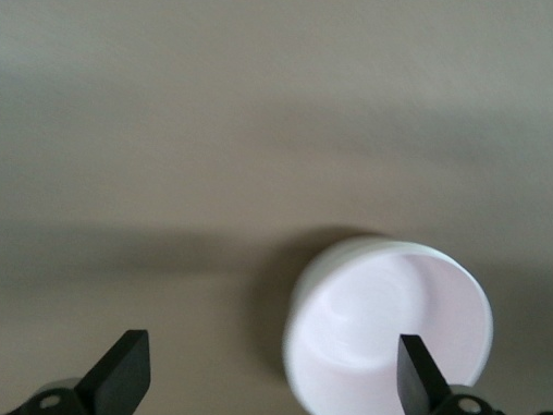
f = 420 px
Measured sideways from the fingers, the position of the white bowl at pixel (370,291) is 5.2cm to the right.
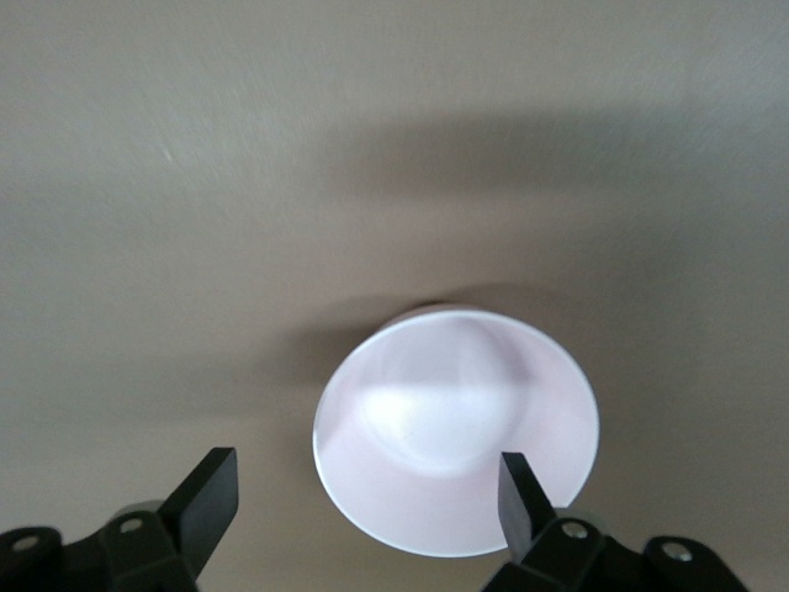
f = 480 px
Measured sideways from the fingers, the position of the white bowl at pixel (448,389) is 3.5cm to the right.
